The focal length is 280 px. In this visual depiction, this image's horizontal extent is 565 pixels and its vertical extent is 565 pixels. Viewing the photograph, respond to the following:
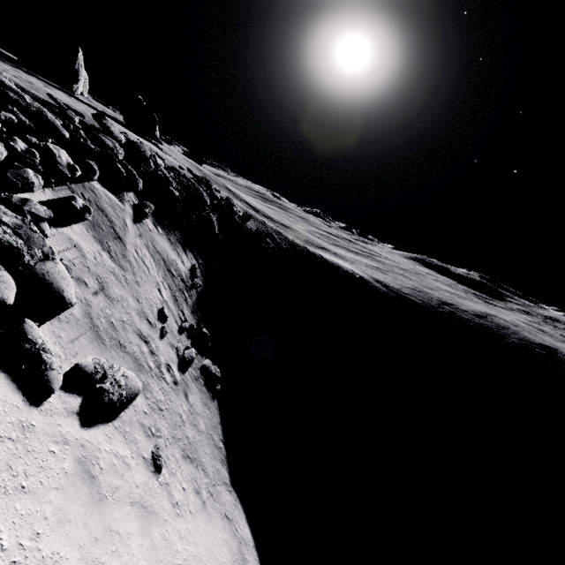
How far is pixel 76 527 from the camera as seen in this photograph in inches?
240

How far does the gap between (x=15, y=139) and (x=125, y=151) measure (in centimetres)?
912

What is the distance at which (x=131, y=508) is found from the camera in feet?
24.9

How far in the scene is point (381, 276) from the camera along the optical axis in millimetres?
67438

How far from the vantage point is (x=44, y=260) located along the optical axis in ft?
26.2

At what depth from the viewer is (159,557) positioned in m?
7.69

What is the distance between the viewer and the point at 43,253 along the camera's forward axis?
8.02 metres

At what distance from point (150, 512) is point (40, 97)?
20.0 meters

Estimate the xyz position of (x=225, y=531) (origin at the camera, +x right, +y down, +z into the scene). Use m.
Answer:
(-2.20, 9.60, 10.91)

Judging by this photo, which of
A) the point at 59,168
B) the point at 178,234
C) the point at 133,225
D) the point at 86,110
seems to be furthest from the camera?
the point at 86,110

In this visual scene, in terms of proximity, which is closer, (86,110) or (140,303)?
(140,303)

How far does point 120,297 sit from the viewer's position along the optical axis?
11.1 m

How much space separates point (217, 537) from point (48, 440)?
7.52m

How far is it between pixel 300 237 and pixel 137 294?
66142mm

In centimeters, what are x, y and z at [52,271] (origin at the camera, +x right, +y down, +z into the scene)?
(-658, -32, 809)

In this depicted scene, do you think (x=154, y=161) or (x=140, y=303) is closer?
(x=140, y=303)

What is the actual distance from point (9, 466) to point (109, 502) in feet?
8.86

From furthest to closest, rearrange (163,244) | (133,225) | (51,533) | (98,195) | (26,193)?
(163,244) → (133,225) → (98,195) → (26,193) → (51,533)

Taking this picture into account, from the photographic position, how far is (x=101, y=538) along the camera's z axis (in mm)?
6500

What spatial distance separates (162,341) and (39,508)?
7225mm

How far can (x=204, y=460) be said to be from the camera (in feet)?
38.8

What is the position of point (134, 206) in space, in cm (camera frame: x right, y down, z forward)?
(-797, -412, 1523)
